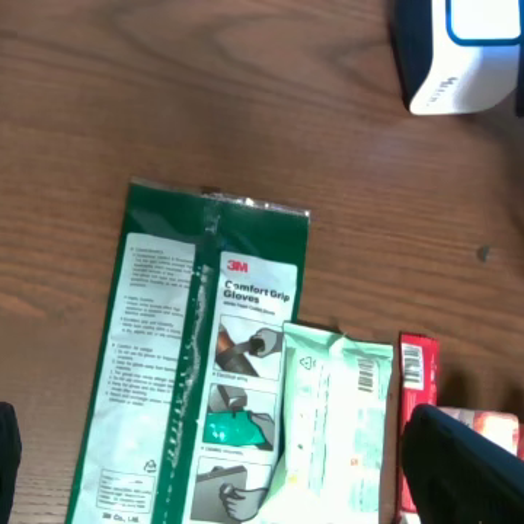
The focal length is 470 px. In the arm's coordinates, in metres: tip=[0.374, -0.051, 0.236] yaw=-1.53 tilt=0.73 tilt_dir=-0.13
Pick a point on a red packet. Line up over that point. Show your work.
Red packet: at (418, 347)
Where the gripper would land: (153, 401)
Offset right in the picture ~ 0.198 m
Offset up in the picture ~ 0.040 m
Picture right, in the arm's axes = (cos(yaw), sin(yaw)) = (cos(-1.53), sin(-1.53)) = (0.041, -0.999)
Picture up, in the arm's axes = (-sin(yaw), cos(yaw)) = (0.999, 0.041)
Move = offset right * picture right + offset up * picture up = 0.198 * (0.041, -0.999) + 0.040 * (0.999, 0.041) = (0.048, -0.196) m
Goal = tip + move = (0.374, -0.051) + (0.048, -0.196) = (0.422, -0.247) m
Distance to move = sqrt(0.048**2 + (-0.196)**2) = 0.202 m
Lined up to begin with (within 0.02 m)? 0.202 >= 0.02, so no
